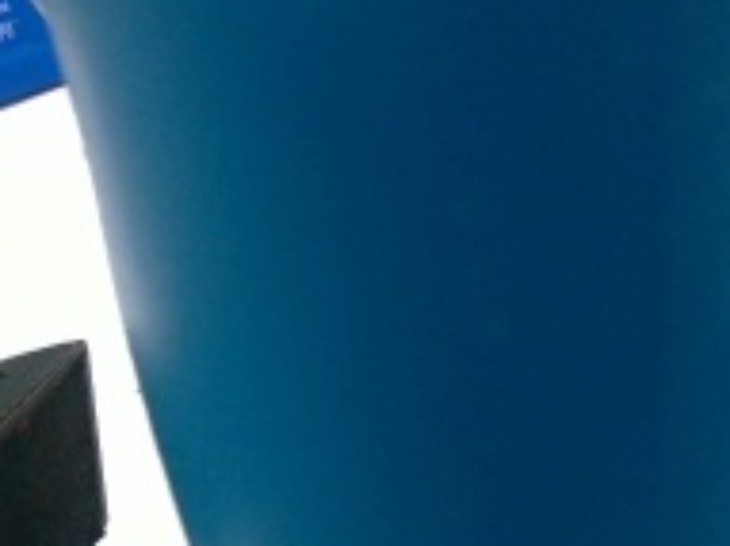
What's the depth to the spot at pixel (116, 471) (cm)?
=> 17.2 cm.
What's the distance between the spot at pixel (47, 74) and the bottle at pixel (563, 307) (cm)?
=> 38.9 cm.
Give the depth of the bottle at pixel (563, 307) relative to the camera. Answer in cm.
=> 4.6 cm.
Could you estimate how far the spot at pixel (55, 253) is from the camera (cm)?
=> 25.7 cm.
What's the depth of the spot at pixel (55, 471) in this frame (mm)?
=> 82 mm.
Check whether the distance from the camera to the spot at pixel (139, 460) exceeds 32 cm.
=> No.
